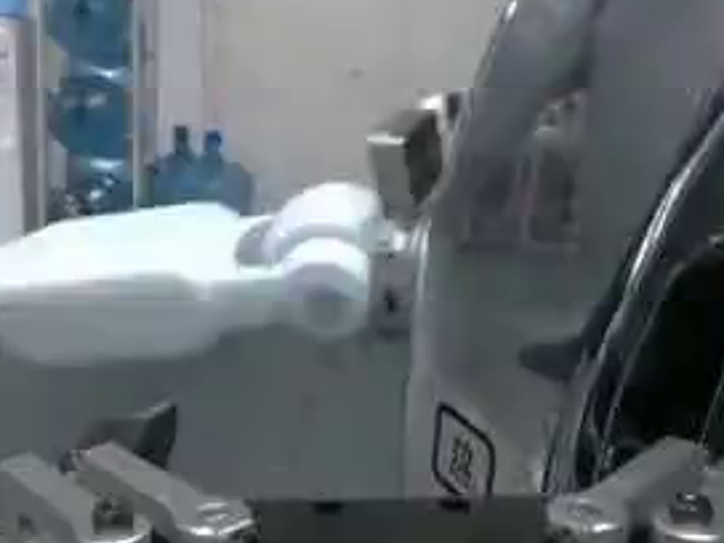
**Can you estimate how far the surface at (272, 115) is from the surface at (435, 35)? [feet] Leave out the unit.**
2.4

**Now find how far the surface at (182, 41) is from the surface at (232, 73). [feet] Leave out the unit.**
0.8

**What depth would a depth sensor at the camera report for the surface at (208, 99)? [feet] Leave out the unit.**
11.4

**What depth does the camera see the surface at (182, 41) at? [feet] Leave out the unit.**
11.2

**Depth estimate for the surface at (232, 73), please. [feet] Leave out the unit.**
11.4

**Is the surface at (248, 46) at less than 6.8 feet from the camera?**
No

